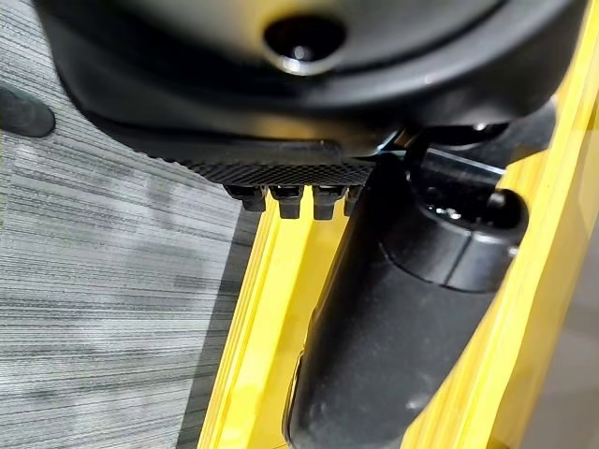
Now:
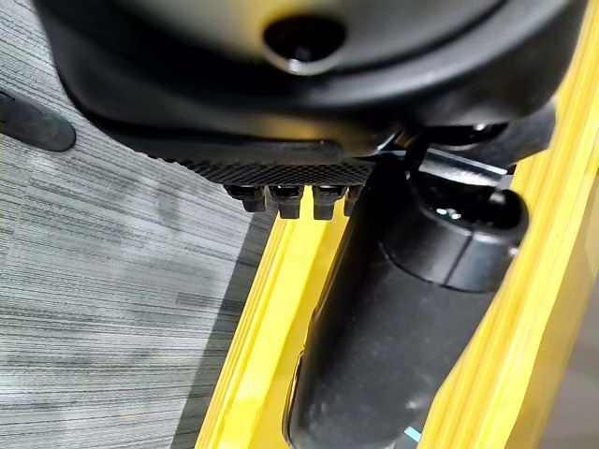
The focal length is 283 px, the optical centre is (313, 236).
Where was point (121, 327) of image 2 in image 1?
[121, 313]
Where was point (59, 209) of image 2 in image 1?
[46, 196]
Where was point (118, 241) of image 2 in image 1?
[109, 227]
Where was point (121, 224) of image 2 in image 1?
[110, 208]
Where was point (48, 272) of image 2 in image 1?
[42, 261]
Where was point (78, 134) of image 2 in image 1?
[57, 117]
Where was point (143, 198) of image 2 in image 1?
[131, 181]
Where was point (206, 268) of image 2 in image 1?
[201, 250]
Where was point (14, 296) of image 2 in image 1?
[11, 287]
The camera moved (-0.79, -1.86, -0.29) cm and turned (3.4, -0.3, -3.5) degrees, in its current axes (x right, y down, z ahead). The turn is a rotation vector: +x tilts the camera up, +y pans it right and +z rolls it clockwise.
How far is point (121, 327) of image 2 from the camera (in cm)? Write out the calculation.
Same point in image 1: (121, 313)
Lens distortion: small
With the camera's turn undone = (121, 313) rotated by (-3.4, 0.3, 3.5) degrees = (115, 319)
Disparity in y = 319 - 327 = -8 px, too small to triangulate
Depth ≈ 54.7 cm
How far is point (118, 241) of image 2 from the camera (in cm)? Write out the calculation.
Same point in image 1: (109, 227)
Lens distortion: small
With the camera's turn undone = (109, 227) rotated by (-3.4, 0.3, 3.5) degrees = (112, 231)
Disparity in y = 231 - 241 = -10 px
Pixels from centre = 231 - 236 = -5 px
Depth = (focal length * move down - pixels from centre * move ahead) / disparity = (283 * (-1.86) - (-5) * (-0.29)) / (-10) = (-526.38 - 1.45) / (-10) = -527.83 / (-10) = 52.8 cm
